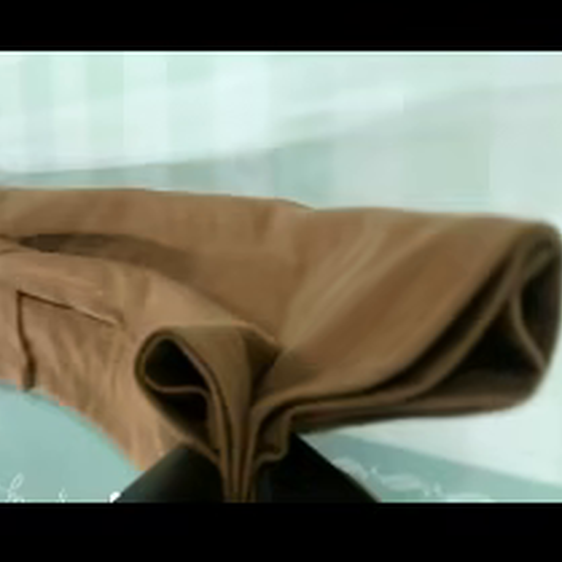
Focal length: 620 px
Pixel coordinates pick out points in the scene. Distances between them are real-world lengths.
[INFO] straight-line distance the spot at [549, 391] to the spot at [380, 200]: 11.6 centimetres
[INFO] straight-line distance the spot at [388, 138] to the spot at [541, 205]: 7.5 centimetres
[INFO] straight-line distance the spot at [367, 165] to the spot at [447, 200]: 4.4 centimetres
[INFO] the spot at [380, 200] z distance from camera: 30.8 centimetres
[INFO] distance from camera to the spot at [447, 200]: 28.9 centimetres
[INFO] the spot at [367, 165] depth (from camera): 30.9 centimetres
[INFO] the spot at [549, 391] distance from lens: 27.8 centimetres
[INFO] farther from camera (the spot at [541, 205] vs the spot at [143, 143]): the spot at [143, 143]
